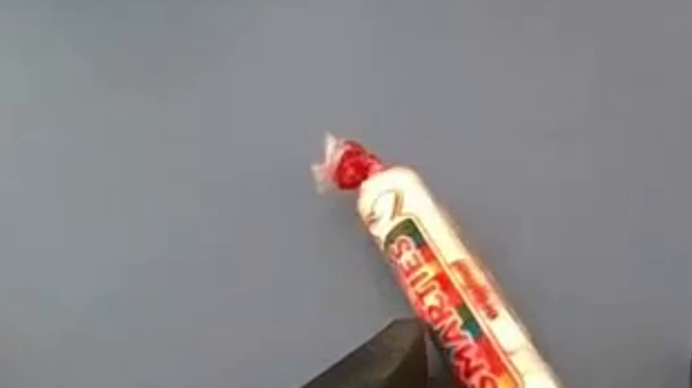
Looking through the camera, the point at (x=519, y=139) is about 5 inches away.
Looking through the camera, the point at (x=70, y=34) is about 7 inches away.
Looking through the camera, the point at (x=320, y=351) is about 4 inches away.
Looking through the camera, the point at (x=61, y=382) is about 5 inches away.
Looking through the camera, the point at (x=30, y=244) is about 5 inches away.
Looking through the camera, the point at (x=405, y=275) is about 4 inches away.
